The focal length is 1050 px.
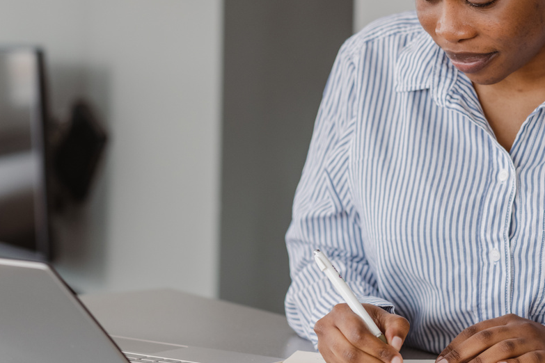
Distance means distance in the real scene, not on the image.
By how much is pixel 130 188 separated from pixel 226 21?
2.08 ft

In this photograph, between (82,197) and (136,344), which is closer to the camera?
(136,344)

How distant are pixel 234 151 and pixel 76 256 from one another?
77cm

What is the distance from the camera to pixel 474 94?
4.26ft

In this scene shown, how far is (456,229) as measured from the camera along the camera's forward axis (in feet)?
4.14

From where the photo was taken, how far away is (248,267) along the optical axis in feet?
9.37

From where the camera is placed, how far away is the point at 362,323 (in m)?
1.03

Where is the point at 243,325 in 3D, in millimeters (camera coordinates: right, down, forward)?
(-36, 180, 1328)

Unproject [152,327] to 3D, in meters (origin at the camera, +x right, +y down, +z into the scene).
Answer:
(-0.15, 0.18, 1.29)

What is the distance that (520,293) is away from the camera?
125 centimetres

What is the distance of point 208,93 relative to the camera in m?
2.79

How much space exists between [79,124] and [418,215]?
6.69ft

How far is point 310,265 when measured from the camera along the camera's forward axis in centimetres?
134

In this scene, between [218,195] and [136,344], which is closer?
[136,344]

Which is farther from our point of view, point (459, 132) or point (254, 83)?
point (254, 83)

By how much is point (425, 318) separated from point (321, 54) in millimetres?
1622

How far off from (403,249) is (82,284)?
2.15 m

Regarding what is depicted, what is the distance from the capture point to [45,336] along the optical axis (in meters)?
0.90

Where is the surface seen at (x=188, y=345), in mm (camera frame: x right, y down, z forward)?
(-94, 183, 1181)

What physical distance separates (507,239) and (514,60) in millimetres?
220

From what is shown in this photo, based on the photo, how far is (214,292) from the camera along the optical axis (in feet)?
9.37
